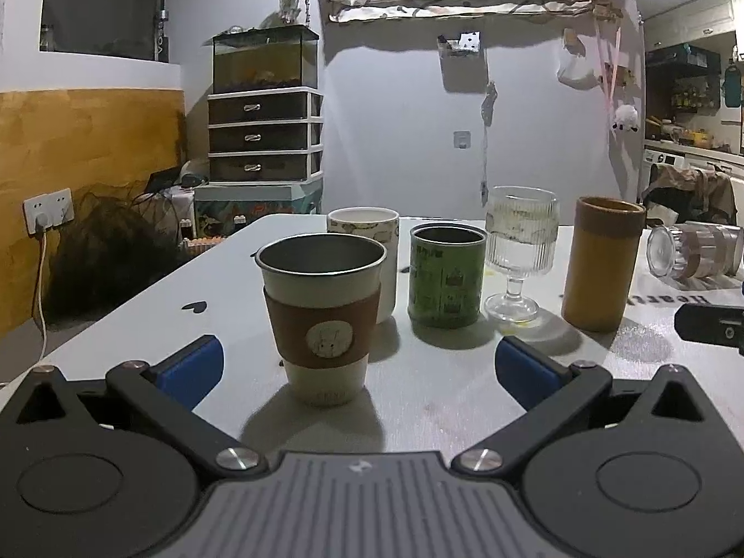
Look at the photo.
Operator: Should a rope on the brown cup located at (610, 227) be pulled leftwards to centre it in the frame?
A. no
B. yes
Robot: B.
Operator: If you were moving the brown cup instead, would you move it left or right, as the camera sees it, to put it dead centre?
A. left
B. right
Robot: A.
